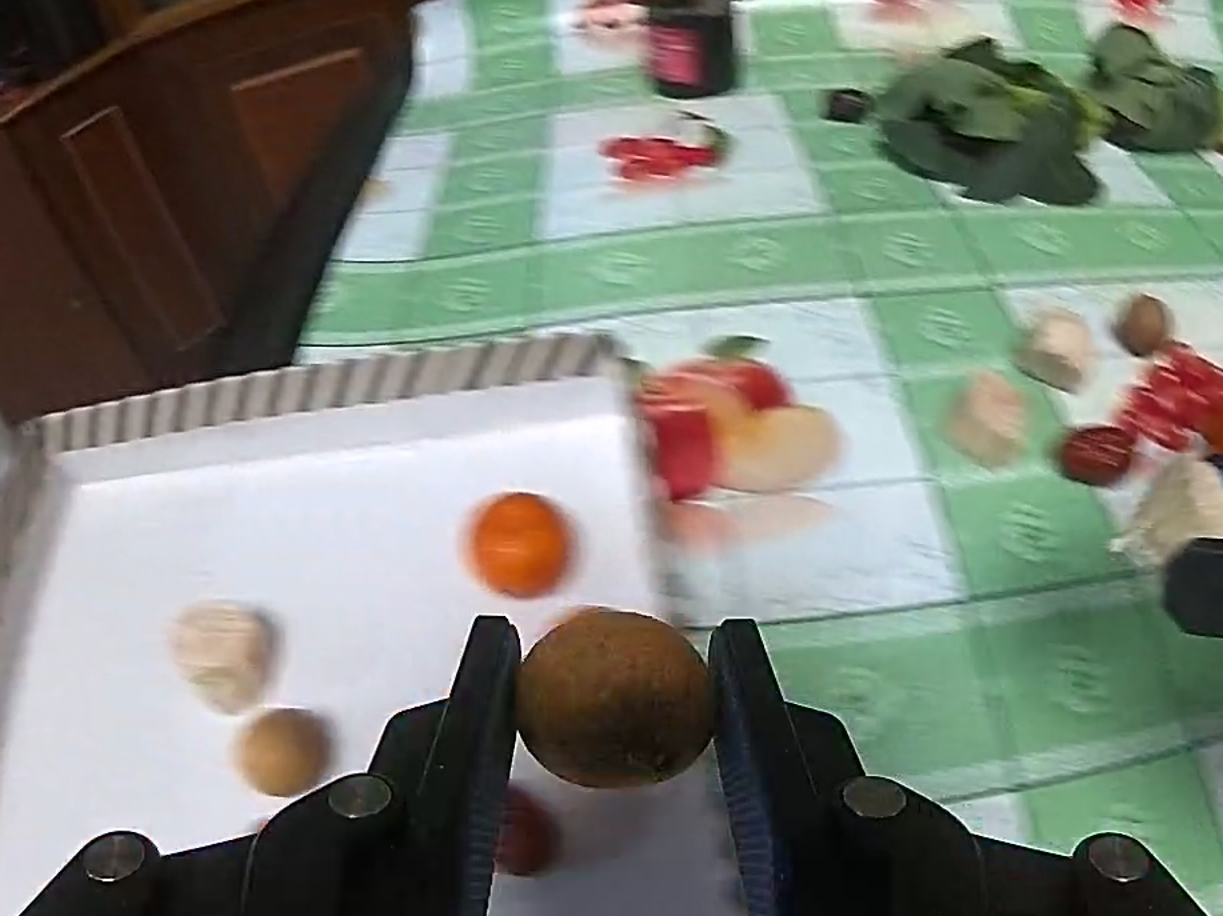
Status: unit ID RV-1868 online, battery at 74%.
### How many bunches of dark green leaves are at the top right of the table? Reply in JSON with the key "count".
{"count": 2}

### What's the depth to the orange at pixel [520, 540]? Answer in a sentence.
It's about 22.9 cm away.

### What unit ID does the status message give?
The unit ID is RV-1868.

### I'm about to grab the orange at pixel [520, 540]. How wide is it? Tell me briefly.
Around 3.3 cm, I'd say.

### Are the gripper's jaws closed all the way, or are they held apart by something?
They are partly open, held apart by a round brown object gripped between them.

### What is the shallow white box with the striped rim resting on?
A green and white checked tablecloth

